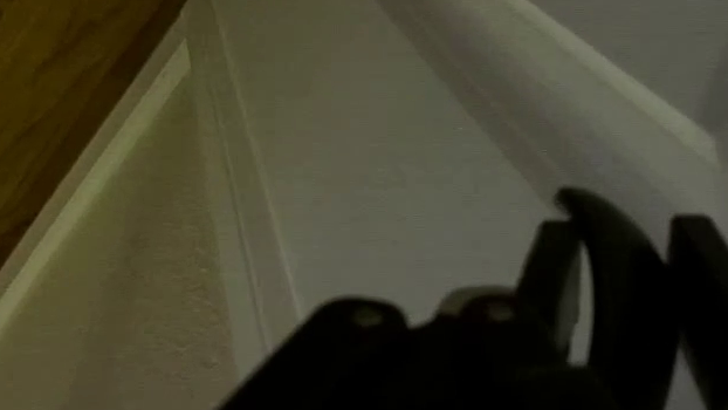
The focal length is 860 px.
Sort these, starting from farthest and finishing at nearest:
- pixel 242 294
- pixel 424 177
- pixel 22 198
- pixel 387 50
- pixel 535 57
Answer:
pixel 22 198 → pixel 387 50 → pixel 242 294 → pixel 424 177 → pixel 535 57

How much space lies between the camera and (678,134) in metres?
0.287

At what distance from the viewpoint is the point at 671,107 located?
29.7 cm

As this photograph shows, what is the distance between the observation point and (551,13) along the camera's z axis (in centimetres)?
39.0

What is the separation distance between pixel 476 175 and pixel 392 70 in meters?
0.143

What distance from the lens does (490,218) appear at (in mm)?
352

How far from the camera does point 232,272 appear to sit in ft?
1.653

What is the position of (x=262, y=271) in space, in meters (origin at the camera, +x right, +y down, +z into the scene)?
(-0.054, 0.036, 0.478)

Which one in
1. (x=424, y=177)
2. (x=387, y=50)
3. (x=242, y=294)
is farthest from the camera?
(x=387, y=50)

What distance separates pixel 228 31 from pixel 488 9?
15.66 inches

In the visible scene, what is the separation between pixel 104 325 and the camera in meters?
0.693

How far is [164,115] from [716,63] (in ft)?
2.145

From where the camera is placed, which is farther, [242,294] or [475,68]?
[242,294]

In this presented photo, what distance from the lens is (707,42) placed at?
29.6 cm

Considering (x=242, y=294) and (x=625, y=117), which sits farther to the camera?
(x=242, y=294)

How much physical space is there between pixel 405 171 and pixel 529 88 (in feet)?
0.267

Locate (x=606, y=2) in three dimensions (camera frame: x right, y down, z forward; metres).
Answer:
(0.104, -0.087, 0.359)

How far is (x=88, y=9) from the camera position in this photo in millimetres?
966

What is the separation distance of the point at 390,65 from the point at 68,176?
629mm

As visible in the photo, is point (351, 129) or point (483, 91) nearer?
point (483, 91)

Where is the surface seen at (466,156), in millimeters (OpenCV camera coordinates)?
(47, -22, 390)

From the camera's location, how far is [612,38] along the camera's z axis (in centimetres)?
34.5

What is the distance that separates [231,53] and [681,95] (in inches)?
20.53
